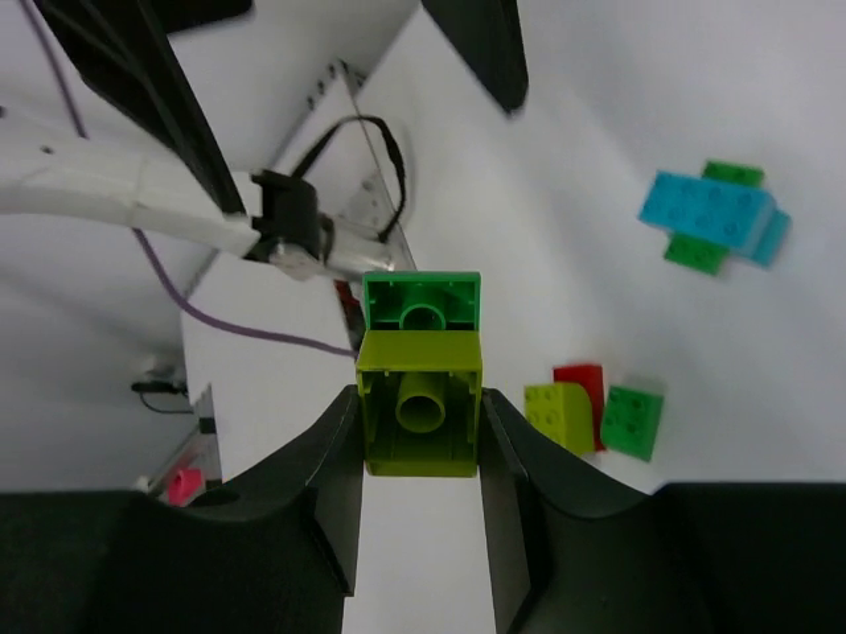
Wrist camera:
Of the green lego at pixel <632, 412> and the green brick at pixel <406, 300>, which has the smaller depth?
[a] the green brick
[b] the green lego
[a]
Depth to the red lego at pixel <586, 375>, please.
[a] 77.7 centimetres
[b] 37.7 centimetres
[b]
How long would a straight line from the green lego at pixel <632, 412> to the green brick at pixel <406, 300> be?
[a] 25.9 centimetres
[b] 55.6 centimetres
[a]
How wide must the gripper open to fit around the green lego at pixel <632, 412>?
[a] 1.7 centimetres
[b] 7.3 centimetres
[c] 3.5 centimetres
[c]
